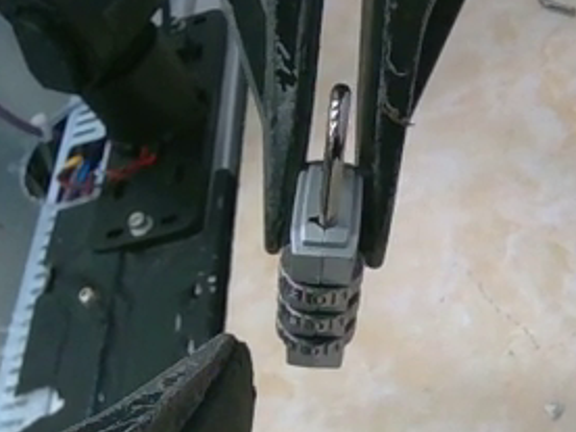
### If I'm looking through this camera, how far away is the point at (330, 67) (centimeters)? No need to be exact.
60 centimeters.

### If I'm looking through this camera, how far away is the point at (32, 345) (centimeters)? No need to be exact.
53 centimeters.

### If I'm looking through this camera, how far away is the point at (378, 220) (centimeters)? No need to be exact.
16 centimeters.

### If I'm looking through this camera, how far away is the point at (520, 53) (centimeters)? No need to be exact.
52 centimeters.

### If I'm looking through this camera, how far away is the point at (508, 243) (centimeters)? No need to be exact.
44 centimeters.

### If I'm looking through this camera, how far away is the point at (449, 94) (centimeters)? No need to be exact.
52 centimeters.

